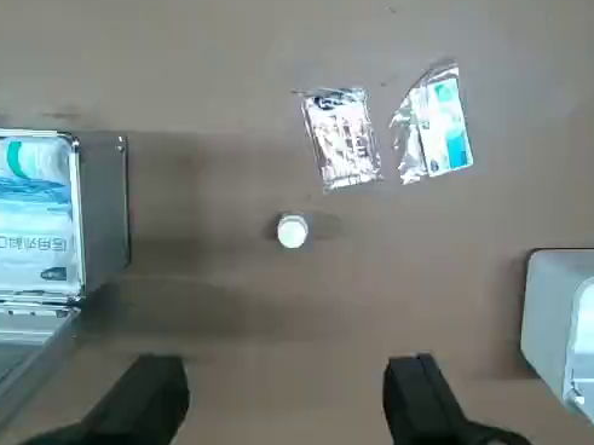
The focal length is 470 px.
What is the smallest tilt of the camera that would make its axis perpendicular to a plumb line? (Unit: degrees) 78°
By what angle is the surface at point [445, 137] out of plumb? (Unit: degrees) 90°
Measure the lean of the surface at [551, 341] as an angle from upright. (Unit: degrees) 3°
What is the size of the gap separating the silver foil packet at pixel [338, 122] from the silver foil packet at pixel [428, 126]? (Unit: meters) 0.02m
